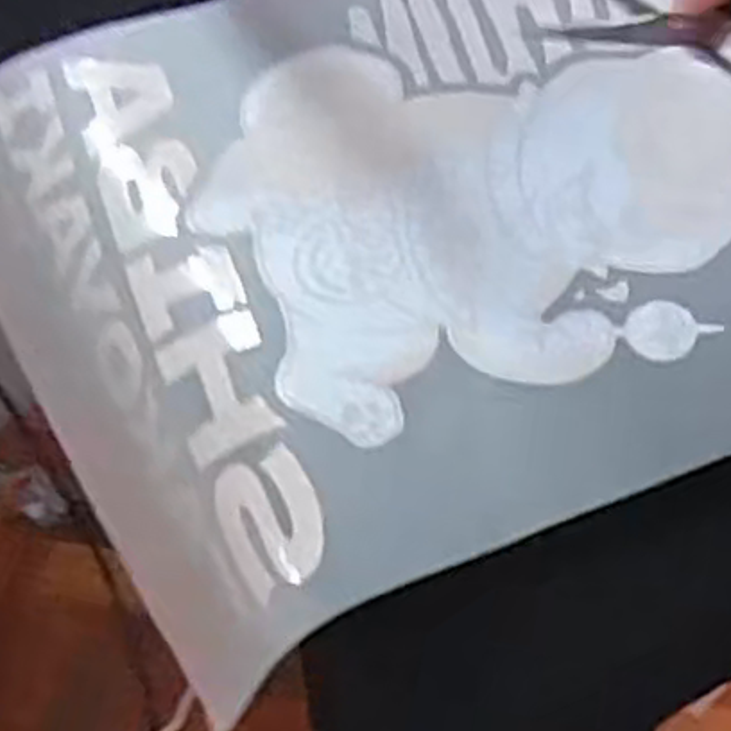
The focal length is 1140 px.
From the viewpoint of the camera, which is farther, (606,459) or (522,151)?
(522,151)

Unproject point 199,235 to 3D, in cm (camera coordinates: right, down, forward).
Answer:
(-6.8, -5.4, 50.5)

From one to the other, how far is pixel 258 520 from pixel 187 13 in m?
0.272

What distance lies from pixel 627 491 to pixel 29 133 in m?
0.321

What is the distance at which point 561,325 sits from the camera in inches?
18.04

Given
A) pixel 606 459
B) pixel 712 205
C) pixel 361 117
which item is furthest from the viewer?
pixel 361 117

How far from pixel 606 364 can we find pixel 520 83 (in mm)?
154

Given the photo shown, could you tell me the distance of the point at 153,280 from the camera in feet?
1.636

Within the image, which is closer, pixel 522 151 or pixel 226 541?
pixel 226 541

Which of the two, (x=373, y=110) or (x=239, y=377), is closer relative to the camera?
(x=239, y=377)

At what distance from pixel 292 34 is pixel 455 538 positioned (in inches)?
10.70

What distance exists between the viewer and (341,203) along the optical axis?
1.661 feet

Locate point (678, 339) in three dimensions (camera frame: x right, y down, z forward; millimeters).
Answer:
(125, -10, 447)

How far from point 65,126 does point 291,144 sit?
0.336 feet

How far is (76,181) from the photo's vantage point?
1.747 ft

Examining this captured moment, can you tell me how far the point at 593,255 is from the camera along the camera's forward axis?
1.554ft

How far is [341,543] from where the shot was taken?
42.3 cm

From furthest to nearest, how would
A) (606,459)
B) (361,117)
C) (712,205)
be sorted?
(361,117) > (712,205) > (606,459)

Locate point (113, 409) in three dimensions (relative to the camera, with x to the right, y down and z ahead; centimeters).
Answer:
(-10.4, 2.0, 50.1)

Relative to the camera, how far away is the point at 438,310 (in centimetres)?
47.2

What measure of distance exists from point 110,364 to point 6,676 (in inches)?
36.80

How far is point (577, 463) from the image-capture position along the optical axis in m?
0.426

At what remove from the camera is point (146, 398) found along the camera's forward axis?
481 mm
